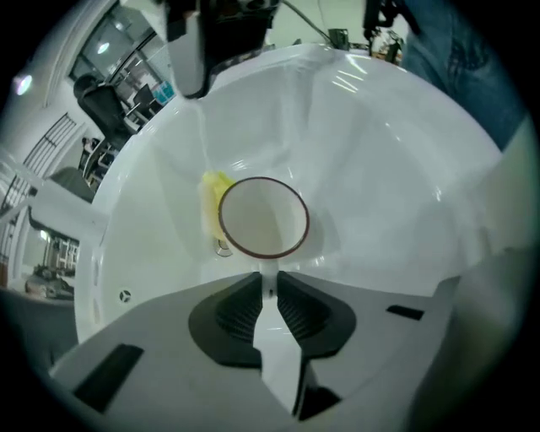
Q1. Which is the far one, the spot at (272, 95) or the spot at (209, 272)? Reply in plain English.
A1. The spot at (209, 272) is the more distant one.

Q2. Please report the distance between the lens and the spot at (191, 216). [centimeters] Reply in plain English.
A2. It's 23.3 centimeters away.

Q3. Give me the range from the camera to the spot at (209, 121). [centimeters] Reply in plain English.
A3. The spot at (209, 121) sits about 18.8 centimeters away.

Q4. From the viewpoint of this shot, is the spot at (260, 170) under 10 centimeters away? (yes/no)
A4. no

